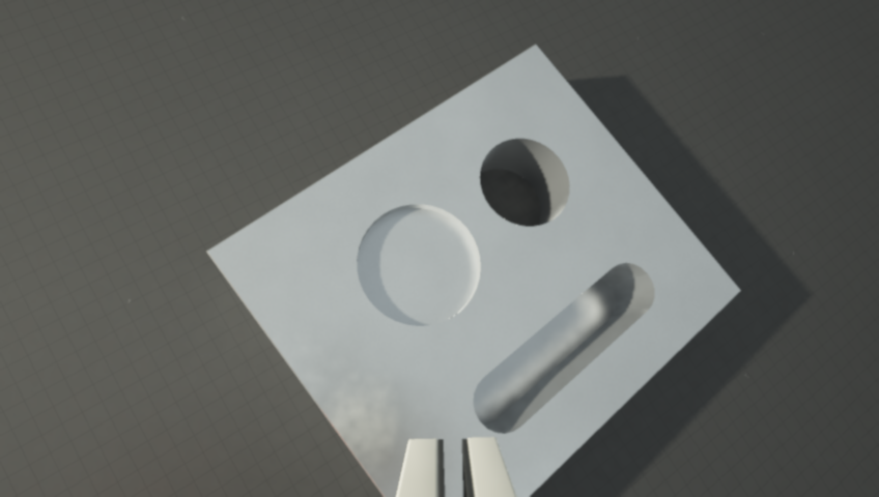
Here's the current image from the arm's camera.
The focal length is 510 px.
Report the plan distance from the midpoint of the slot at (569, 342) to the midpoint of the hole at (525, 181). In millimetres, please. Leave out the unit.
74
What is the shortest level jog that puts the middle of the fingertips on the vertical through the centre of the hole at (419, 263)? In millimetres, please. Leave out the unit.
67
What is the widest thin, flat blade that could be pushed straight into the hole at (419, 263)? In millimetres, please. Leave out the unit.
53
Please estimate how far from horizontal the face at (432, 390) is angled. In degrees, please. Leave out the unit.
0
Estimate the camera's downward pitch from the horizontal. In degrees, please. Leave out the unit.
73
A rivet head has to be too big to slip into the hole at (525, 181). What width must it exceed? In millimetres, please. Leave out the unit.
43
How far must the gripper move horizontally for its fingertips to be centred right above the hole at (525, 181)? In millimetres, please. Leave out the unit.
120
